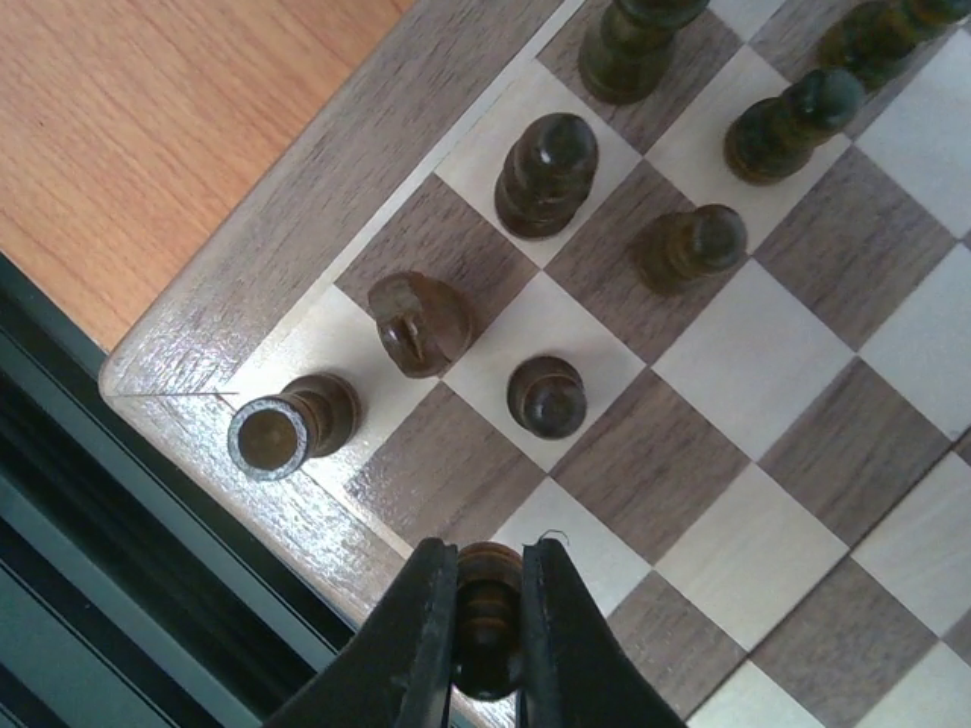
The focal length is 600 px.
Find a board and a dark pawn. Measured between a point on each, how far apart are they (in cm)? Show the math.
Board: at (756, 496), depth ~ 12.4 cm
Dark pawn: at (769, 143), depth ~ 10.7 cm
Gap in the image plane ~ 6.8 cm
Depth gap = 12.4 - 10.7 = 1.7 cm
Total distance = sqrt(gap in the image plane**2 + depth gap**2) = sqrt(6.8**2 + 1.7**2) = 7.0 cm
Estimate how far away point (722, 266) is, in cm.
9.5
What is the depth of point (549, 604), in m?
0.07
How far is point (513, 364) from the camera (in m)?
0.12
